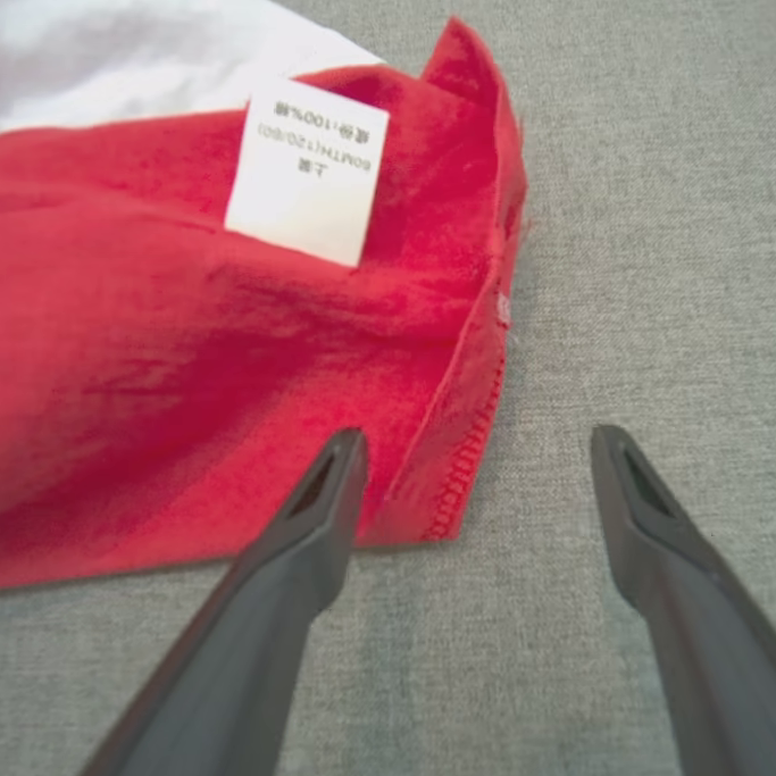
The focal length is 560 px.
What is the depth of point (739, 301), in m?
0.145
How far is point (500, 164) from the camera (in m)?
0.116
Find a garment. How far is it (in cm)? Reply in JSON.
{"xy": [50, 373], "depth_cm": 9.5}
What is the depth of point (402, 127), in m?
0.118
